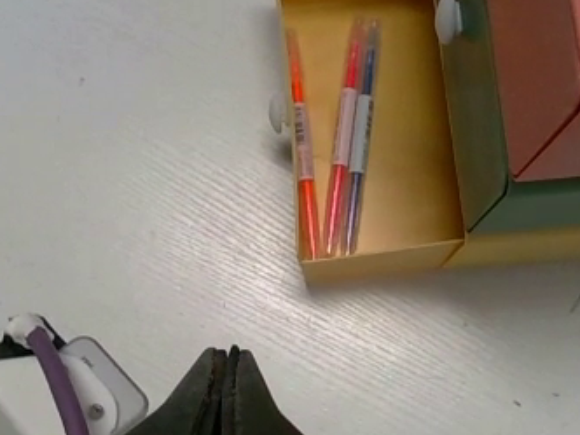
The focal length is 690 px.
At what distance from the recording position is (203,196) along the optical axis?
417mm

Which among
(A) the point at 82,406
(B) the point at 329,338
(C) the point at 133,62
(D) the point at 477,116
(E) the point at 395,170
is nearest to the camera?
(A) the point at 82,406

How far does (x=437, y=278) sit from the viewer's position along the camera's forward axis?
0.40m

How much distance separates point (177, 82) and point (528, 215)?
0.24 m

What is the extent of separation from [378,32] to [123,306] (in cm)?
23.1

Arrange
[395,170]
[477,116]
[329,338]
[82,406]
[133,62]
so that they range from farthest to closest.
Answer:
[133,62]
[395,170]
[329,338]
[477,116]
[82,406]

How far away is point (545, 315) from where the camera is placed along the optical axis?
0.39m

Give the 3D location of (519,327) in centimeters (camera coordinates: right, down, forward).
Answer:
(13.1, 6.3, 39.2)

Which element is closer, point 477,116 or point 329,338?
point 477,116

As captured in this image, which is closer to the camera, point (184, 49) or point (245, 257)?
point (245, 257)

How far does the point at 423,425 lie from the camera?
37.6 cm

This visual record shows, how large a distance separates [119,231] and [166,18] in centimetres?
14.4

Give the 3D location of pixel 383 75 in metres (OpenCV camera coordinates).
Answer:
(0.057, -0.086, 0.435)

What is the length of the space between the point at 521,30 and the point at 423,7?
0.21 metres

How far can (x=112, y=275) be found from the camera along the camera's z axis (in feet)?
1.32

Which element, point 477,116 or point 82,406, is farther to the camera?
point 477,116

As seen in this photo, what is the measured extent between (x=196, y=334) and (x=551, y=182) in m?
0.21

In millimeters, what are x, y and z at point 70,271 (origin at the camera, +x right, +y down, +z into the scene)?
(-132, 33, 405)

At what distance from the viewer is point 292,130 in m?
0.41

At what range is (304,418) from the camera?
1.239 ft

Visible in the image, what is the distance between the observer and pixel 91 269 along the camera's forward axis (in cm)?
40.4

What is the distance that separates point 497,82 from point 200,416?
0.684ft

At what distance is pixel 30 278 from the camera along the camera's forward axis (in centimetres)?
40.3
